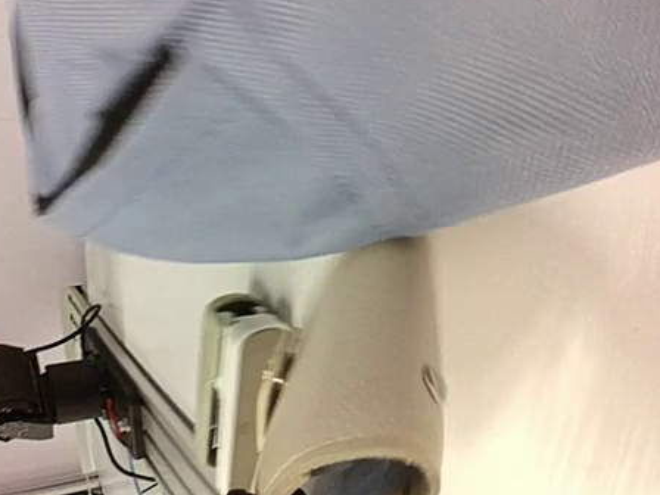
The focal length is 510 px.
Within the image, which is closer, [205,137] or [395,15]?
[395,15]

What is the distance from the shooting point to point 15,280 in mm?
568

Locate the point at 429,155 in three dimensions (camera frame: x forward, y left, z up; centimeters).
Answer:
(8.5, -1.7, 1.6)

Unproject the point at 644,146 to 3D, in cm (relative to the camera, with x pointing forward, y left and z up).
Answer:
(6.5, -4.7, 1.5)

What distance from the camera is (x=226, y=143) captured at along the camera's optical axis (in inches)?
3.95

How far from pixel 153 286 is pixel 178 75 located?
0.32 metres

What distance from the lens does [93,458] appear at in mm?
656

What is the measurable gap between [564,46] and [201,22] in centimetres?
5.8

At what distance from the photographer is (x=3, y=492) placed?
0.57 metres

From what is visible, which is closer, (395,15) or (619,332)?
(395,15)

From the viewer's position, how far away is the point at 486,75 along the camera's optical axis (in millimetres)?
70

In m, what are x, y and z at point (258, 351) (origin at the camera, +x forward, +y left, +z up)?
(0.217, 0.031, -0.045)

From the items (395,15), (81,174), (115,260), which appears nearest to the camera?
(395,15)

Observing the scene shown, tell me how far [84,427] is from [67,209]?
639 mm

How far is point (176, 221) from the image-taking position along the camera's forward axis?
5.09 inches

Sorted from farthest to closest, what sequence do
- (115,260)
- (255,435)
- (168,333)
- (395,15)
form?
(115,260), (168,333), (255,435), (395,15)

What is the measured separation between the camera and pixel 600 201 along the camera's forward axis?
0.11 metres

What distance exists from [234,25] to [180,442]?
12.92 inches

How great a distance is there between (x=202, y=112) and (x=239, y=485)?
206 mm

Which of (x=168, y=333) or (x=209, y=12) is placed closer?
(x=209, y=12)

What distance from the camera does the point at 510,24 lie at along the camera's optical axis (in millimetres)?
63

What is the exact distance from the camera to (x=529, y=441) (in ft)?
0.43

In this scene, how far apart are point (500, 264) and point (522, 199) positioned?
0.175 feet
